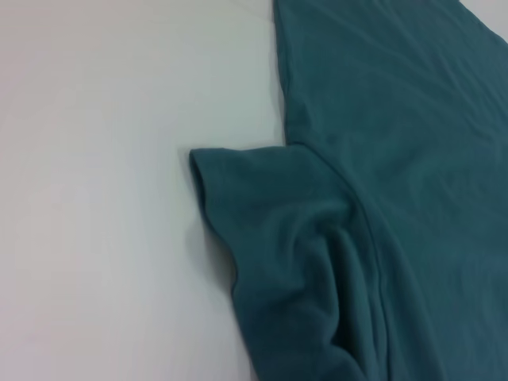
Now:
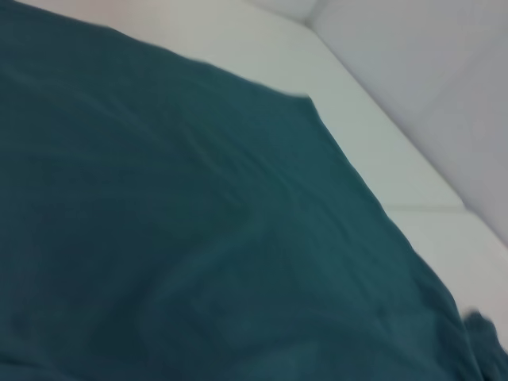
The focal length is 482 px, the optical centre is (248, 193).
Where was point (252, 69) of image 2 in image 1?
[495, 27]
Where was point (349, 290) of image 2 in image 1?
out of view
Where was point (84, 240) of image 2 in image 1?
[366, 99]
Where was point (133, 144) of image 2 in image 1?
[401, 45]
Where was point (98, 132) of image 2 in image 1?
[376, 25]
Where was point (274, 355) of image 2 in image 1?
[505, 255]
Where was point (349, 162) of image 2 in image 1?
out of view
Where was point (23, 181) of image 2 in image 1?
[326, 38]
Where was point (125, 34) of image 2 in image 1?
out of view
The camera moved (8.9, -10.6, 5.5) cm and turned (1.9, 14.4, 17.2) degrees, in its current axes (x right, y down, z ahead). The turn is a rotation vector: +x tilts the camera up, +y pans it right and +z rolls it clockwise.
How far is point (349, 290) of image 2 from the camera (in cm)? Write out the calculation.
In image 1: out of view, so can't triangulate
Estimated depth ≈ 47.7 cm
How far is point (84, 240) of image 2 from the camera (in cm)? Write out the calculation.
In image 1: (366, 99)
Lens distortion: small
Without the rotation = (366, 99) rotated by (-1.9, -14.4, -17.2) degrees = (214, 105)
Disparity in y = 105 - 240 = -135 px
Pixels from centre = 105 - 193 = -88 px
Depth = (focal length × move down - pixels from centre × move ahead) / disparity = (482 × (-10.6) - (-88) × 5.5) / (-135) = (-5109.2 - (-484)) / (-135) = -4625.2 / (-135) = 34.3 cm
